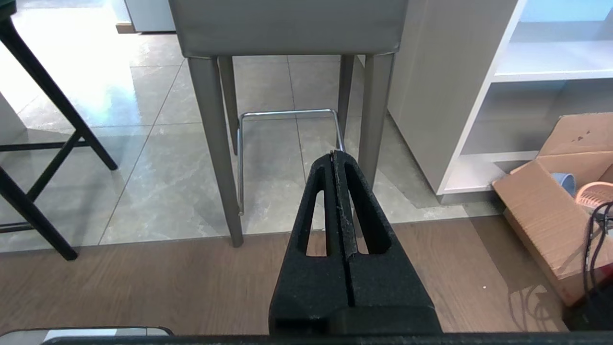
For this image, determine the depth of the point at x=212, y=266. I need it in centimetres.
It's 84.8 centimetres away.
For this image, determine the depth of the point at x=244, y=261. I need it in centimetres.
It's 85.9 centimetres away.
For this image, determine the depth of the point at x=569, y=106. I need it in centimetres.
It's 109.4 centimetres away.
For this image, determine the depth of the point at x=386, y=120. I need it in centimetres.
It's 139.1 centimetres away.
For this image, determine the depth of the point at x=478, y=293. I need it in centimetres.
It's 80.0 centimetres away.
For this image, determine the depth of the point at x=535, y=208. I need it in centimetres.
It's 77.8 centimetres away.
